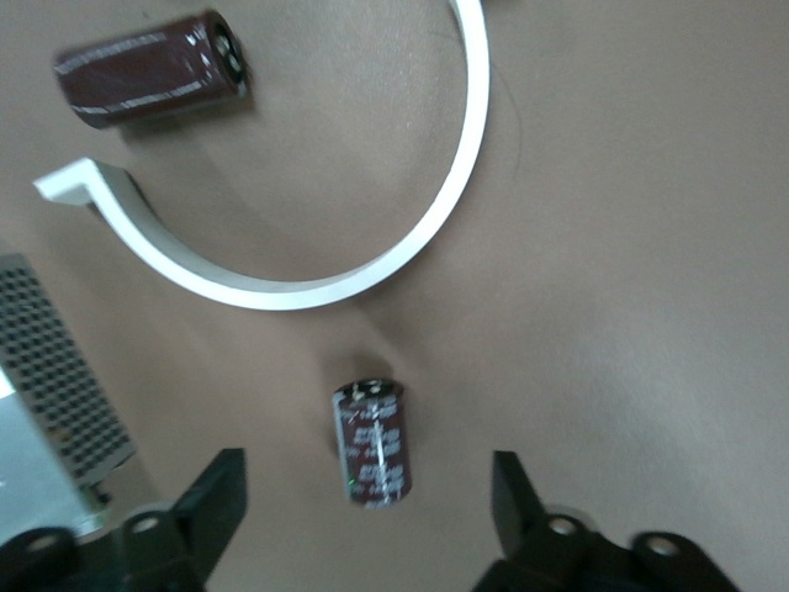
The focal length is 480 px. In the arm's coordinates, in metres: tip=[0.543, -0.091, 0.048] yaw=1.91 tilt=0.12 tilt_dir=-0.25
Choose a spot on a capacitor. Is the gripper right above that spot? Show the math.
Capacitor: pixel (372, 442)
Where the gripper would land: (377, 441)
Error right in the image ≈ -0.001 m
Error up in the image ≈ 0.000 m
Image right, in the arm's axes = (cos(yaw), sin(yaw)) = (cos(1.91), sin(1.91)) = (-0.333, 0.943)
Image up, in the arm's axes = (-sin(yaw), cos(yaw)) = (-0.943, -0.333)
Move = error right × image right + error up × image up = -0.001 × (-0.333, 0.943) + 0.000 × (-0.943, -0.333) = (0.000, -0.001) m
Target = tip + move = (0.543, -0.091) + (0.000, -0.001) = (0.543, -0.092) m
Length of the move = √(0.000² + (-0.001)²) = 0.001 m
Lined up (within 0.02 m)? 0.001 < 0.02, so yes
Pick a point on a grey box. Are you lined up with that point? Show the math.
Grey box: pixel (54, 370)
Where the gripper would land: (377, 441)
Error right in the image ≈ -0.145 m
Error up in the image ≈ 0.026 m
Image right, in the arm's axes = (cos(yaw), sin(yaw)) = (cos(1.91), sin(1.91)) = (-0.333, 0.943)
Image up, in the arm's axes = (-sin(yaw), cos(yaw)) = (-0.943, -0.333)
Move = error right × image right + error up × image up = -0.145 × (-0.333, 0.943) + 0.026 × (-0.943, -0.333) = (0.024, -0.145) m
Target = tip + move = (0.543, -0.091) + (0.024, -0.145) = (0.567, -0.236) m
Length of the move = √(0.024² + (-0.145)²) = 0.147 m
Lined up (within 0.02 m)? 0.147 ≥ 0.02, so no
